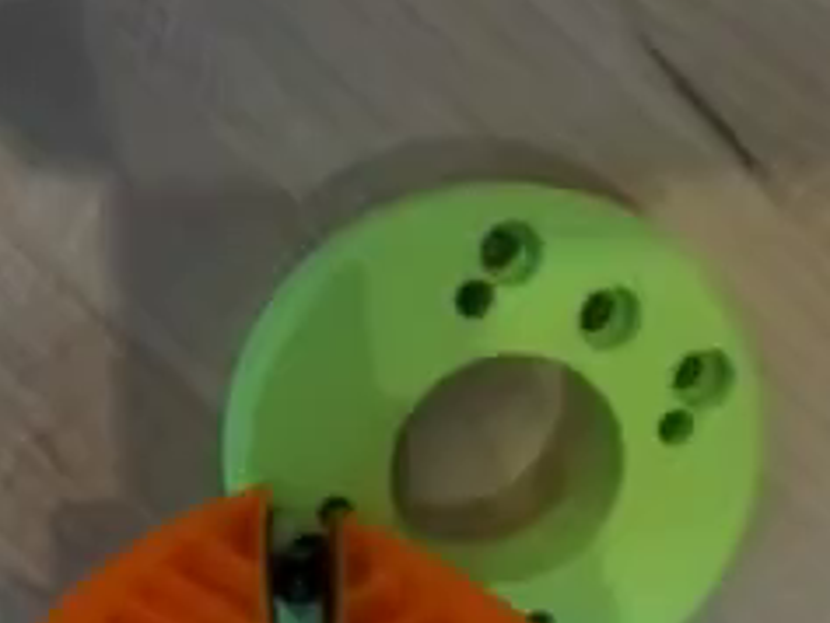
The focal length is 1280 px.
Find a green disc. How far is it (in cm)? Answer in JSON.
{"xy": [478, 271], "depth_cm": 19.4}
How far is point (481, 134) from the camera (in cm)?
20.7
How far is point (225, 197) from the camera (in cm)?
20.5
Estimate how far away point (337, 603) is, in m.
0.179
